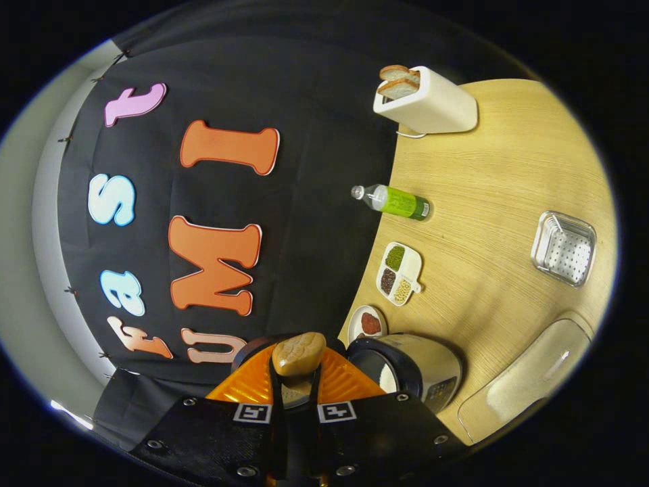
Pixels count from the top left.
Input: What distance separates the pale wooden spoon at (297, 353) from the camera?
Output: 3.9 in
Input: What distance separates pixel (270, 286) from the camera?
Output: 27.8 in
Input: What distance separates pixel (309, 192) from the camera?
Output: 25.5 in
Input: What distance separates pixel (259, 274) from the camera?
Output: 26.9 in
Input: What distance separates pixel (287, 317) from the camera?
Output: 30.1 in
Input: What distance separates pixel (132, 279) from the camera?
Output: 21.9 in
